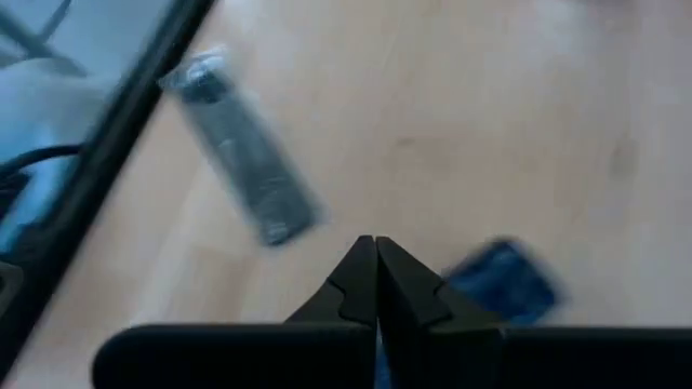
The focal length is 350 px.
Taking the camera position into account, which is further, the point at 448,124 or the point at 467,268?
the point at 448,124

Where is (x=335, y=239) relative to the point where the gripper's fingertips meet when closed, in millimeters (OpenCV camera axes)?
(-14, 2, 47)

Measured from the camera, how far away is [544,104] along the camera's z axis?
0.533 ft

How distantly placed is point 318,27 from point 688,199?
0.194 metres

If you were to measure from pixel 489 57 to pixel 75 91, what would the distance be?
310mm

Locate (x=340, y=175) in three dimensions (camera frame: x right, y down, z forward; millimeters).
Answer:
(-2, -8, 167)

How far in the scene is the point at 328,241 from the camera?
0.513 ft

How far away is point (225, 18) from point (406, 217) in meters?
0.177

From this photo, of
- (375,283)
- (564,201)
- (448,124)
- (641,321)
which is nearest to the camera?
(375,283)

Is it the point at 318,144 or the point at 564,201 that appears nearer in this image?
the point at 564,201

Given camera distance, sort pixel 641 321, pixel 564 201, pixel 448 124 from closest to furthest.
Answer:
pixel 641 321 → pixel 564 201 → pixel 448 124

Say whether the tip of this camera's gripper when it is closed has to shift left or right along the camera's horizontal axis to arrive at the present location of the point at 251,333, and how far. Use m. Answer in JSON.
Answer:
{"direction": "left", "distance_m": 0.020}

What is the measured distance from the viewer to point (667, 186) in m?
0.139

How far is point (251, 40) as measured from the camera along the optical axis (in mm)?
214

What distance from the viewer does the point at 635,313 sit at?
0.410 ft

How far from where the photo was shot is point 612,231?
13.7 centimetres

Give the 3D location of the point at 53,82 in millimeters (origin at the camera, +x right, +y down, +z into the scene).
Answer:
(-243, -92, 290)

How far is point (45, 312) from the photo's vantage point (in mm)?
168

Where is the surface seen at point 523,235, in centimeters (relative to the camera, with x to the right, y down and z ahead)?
(7.3, 1.7, 14.2)

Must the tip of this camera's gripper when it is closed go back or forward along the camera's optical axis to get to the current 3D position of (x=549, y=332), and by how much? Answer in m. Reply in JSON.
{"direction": "back", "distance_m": 0.072}

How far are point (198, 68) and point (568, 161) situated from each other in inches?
8.07

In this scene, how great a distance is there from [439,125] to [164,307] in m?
0.152

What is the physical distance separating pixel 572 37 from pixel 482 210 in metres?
0.104

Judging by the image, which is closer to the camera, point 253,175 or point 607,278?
point 607,278

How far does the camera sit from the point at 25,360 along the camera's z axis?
161 millimetres

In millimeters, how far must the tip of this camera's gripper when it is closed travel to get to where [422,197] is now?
55

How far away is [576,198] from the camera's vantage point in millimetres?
144
